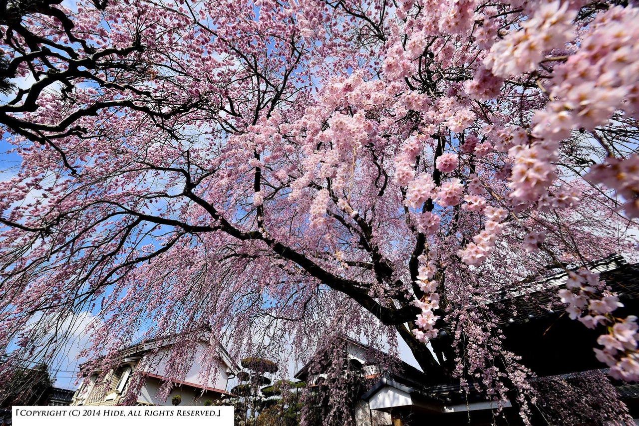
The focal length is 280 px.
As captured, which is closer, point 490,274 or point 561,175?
point 561,175

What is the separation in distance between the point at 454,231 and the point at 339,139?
3.86 meters

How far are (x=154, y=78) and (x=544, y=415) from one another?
8405 millimetres

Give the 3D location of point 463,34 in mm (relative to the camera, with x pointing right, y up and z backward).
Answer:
(1090, 1355, -2096)

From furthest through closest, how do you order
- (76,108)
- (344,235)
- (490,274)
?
(344,235) > (490,274) > (76,108)

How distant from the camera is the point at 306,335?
728 cm

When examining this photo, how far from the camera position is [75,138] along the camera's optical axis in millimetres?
4840

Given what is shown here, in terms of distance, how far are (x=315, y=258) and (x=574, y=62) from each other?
5.58 meters

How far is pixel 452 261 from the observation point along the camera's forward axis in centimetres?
487

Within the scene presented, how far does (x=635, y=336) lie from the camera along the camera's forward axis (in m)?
1.04

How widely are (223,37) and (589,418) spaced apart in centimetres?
1108

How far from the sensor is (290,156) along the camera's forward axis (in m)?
6.12

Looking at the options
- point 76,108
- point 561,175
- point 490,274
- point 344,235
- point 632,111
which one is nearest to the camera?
point 632,111

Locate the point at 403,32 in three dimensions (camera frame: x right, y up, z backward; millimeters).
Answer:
(1178, 2542, -3889)

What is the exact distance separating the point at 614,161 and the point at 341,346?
655 cm

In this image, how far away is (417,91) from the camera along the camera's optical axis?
97.3 inches

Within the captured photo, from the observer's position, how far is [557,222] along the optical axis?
172 cm

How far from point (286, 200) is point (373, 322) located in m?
3.75

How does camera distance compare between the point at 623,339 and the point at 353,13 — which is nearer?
the point at 623,339

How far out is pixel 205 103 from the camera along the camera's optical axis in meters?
4.54

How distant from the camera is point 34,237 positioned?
11.6ft

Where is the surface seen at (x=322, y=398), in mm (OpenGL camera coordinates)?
(90, -5147, -7641)

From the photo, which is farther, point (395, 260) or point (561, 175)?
point (395, 260)
